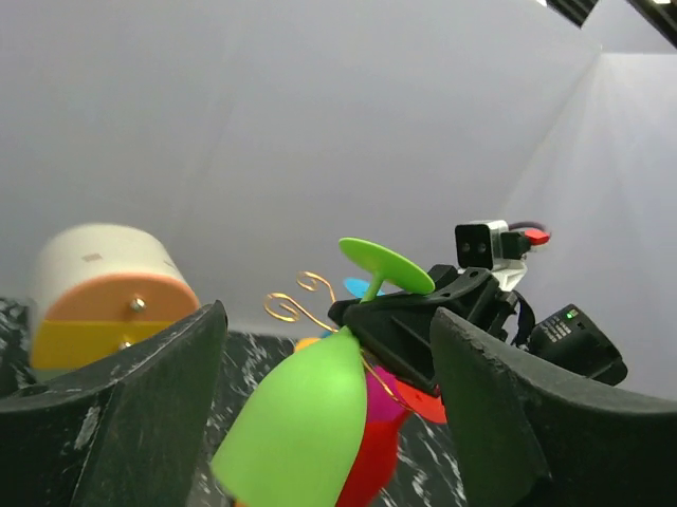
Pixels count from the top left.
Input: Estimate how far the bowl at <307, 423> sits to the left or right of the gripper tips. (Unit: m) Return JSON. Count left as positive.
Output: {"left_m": 0.011}
